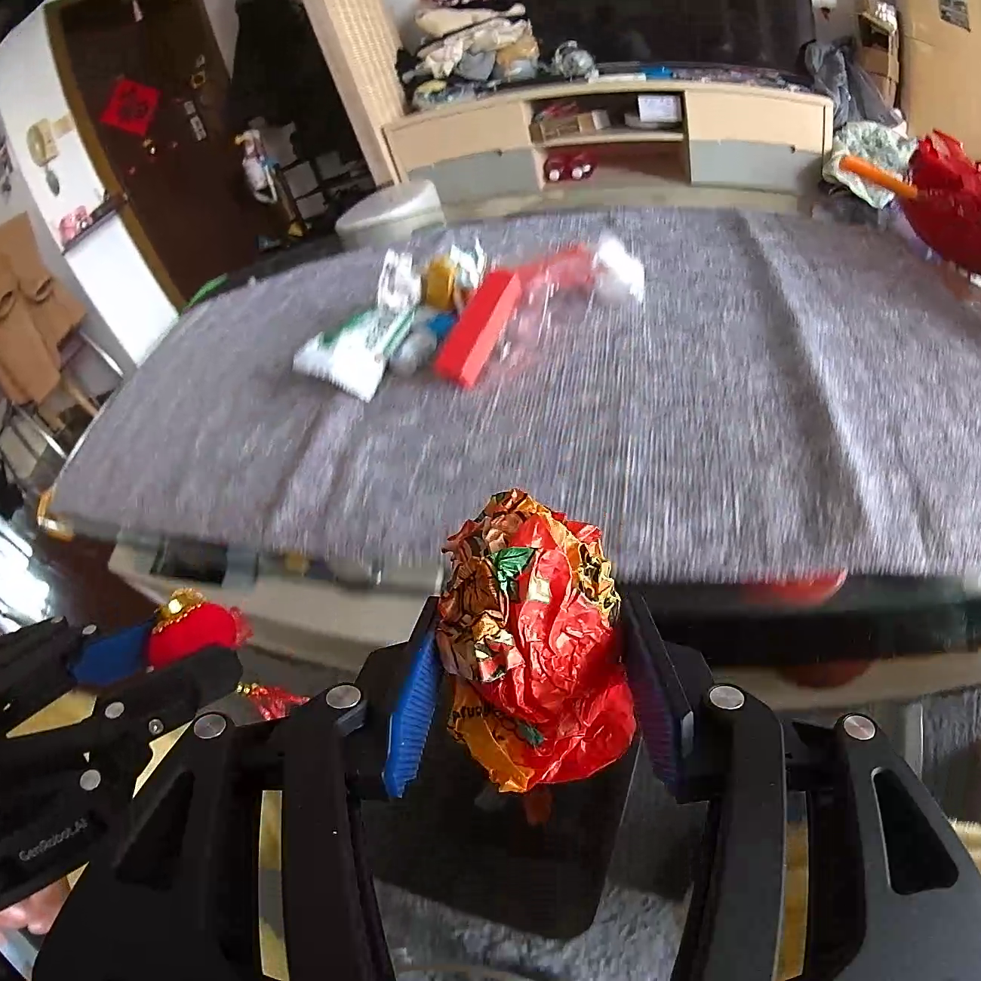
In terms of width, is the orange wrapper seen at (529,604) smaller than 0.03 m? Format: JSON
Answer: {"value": false}
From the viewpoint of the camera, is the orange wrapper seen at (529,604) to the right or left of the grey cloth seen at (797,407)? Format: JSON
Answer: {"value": "left"}
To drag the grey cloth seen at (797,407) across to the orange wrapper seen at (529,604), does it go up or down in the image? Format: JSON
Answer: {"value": "down"}
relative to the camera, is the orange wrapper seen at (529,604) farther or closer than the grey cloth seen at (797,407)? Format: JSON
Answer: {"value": "closer"}
